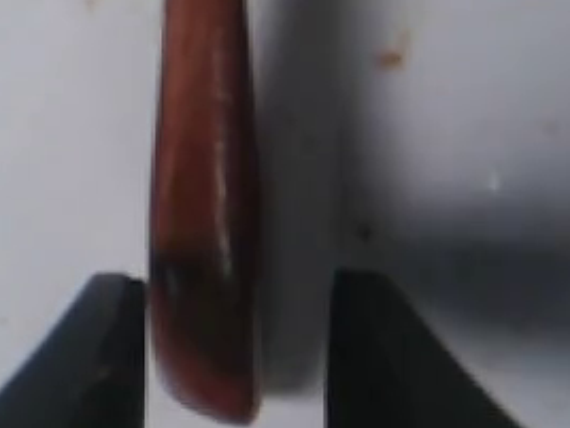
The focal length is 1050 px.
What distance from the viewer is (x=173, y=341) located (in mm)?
121

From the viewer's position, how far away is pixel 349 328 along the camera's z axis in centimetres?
10.5

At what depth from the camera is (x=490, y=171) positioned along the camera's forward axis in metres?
0.12

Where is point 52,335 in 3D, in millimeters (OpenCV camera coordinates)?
(-22, 11, 100)

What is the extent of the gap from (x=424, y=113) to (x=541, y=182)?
0.052 feet

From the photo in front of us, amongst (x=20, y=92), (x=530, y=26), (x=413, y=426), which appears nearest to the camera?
(x=413, y=426)

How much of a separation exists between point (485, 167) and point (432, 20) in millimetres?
20

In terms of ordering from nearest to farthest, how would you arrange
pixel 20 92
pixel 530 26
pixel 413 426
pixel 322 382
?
pixel 413 426 < pixel 530 26 < pixel 20 92 < pixel 322 382

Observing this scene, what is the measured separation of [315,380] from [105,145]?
4.7 centimetres

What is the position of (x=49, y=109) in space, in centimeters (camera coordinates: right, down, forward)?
(-3.0, -1.3, 13.1)

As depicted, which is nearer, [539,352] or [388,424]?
[388,424]

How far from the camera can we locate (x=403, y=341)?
0.10 meters

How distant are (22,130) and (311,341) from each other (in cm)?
4.9

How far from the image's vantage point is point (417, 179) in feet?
0.41

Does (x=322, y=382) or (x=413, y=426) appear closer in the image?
(x=413, y=426)

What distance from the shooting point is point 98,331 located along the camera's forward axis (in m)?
0.10

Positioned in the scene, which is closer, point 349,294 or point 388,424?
point 388,424

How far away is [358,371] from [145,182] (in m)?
0.05

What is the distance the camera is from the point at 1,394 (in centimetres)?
9.0

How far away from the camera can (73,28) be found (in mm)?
122

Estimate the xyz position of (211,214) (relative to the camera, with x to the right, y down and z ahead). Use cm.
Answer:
(-0.8, 0.0, 11.2)

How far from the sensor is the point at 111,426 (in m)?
0.10
